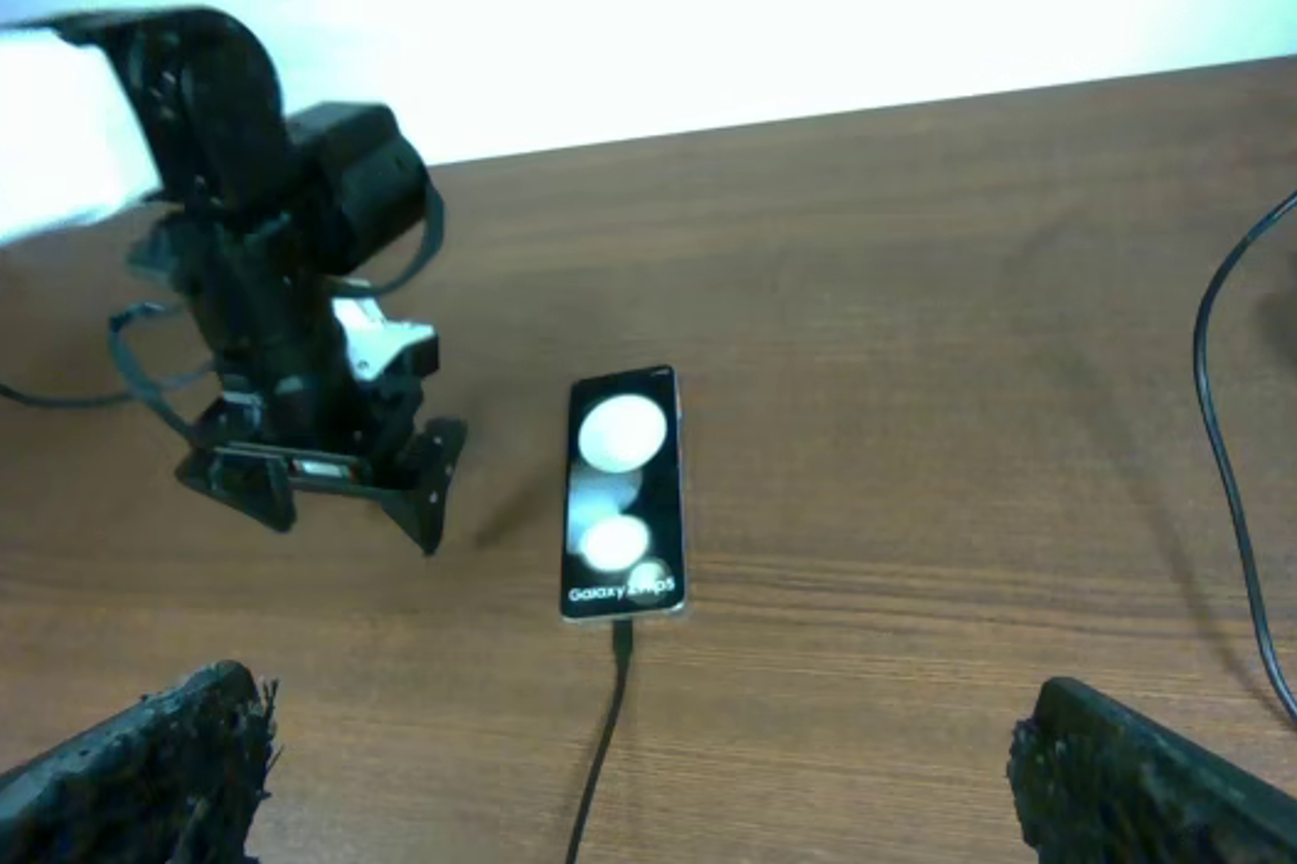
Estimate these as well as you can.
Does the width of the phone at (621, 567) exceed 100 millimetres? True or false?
false
